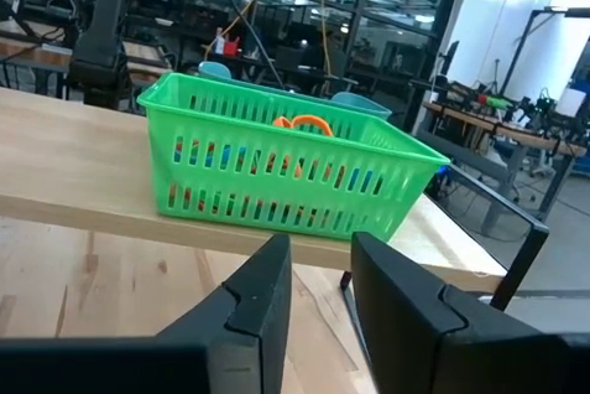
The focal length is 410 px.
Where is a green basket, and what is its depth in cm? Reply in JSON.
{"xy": [247, 172], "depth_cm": 19.4}
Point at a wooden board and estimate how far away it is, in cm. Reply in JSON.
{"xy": [14, 154], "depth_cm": 23.6}
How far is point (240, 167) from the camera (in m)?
0.194
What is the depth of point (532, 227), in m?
0.227
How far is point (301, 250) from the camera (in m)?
0.214
